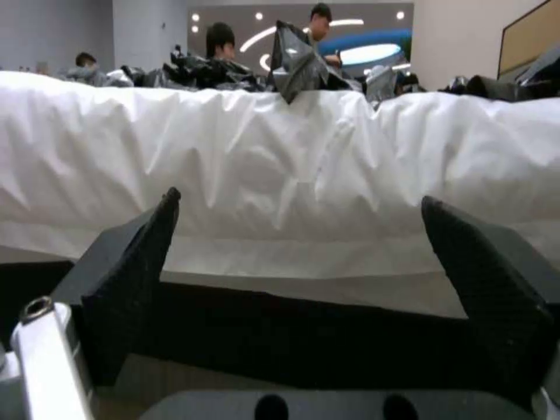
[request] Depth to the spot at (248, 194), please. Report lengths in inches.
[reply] 14.4 inches.
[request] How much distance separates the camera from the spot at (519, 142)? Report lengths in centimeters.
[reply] 32.5 centimeters.
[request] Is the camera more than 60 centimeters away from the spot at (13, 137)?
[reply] Nope.
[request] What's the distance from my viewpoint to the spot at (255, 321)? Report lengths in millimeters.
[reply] 434 millimeters.
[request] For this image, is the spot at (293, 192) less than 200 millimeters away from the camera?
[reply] Nope.
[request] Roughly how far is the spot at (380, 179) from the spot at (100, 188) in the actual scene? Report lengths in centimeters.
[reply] 37.2 centimeters.
